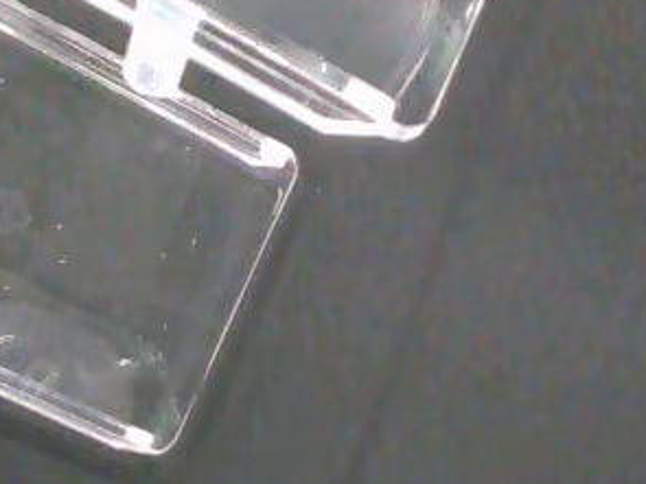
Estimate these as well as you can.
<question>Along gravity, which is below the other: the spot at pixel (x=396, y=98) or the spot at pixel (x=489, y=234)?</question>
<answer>It's the spot at pixel (x=489, y=234).</answer>
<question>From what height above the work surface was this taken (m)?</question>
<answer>The camera is at 0.346 meters.</answer>
